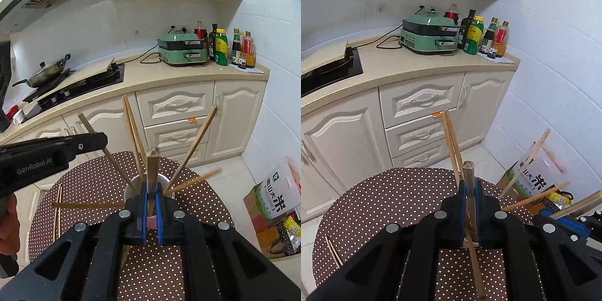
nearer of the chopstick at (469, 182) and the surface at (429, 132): The chopstick at (469, 182)
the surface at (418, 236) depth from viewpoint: 6.5 cm
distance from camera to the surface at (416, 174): 35.6 cm
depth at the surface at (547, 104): 76.0 cm
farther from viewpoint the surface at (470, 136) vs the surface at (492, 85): The surface at (470, 136)
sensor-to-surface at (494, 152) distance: 131.8 cm
